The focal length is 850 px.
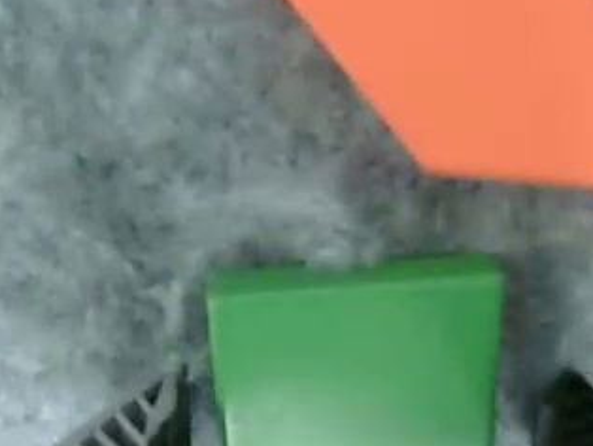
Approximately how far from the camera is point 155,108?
4.06 inches

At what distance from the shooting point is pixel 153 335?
0.113m

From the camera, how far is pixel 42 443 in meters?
0.118

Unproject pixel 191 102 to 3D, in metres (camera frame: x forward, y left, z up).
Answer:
(0.103, 0.013, 0.014)

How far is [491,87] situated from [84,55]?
0.153 ft

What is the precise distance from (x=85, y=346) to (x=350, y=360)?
3.6 cm

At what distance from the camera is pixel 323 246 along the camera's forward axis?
4.28 inches

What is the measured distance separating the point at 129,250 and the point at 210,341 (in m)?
0.016

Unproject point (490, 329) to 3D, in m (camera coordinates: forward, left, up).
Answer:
(0.105, -0.024, -0.013)

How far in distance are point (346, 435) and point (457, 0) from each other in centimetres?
5.5

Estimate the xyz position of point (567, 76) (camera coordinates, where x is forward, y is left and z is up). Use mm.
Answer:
(93, -29, 15)

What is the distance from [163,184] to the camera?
10.6 centimetres

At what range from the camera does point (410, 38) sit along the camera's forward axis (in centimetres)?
9.2

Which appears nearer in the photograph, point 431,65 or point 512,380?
point 431,65

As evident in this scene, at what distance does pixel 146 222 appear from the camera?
0.108 m

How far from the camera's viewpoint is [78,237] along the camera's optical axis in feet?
0.354

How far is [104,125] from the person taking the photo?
0.340 feet

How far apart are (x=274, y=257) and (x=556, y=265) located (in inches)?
1.42
